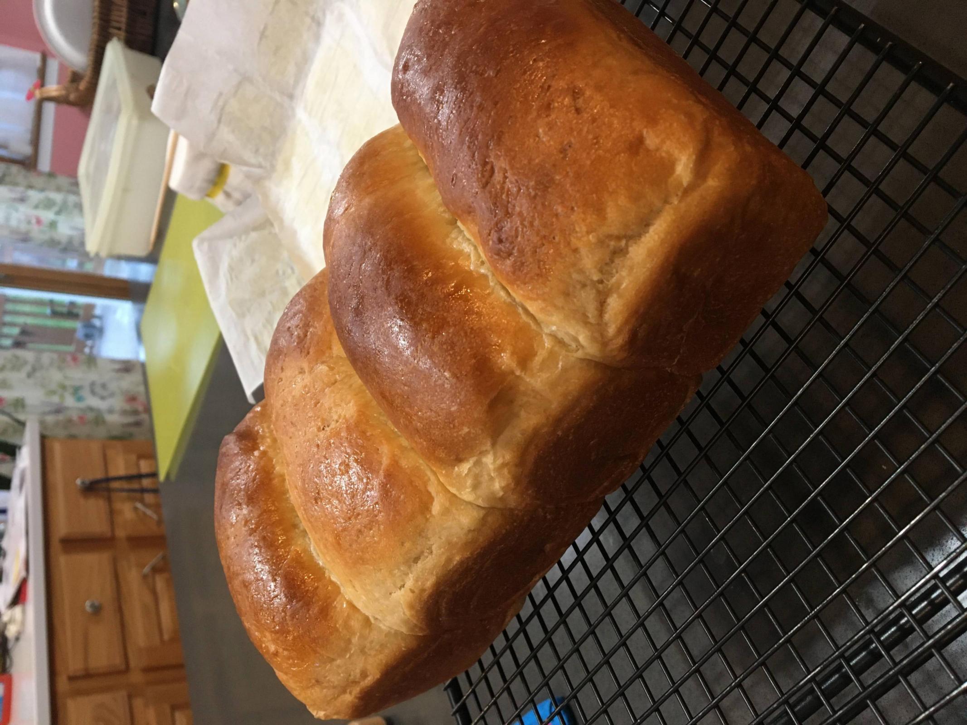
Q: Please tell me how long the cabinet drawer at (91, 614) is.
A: 0.36 m.
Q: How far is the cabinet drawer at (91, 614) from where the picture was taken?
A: 2.80 m.
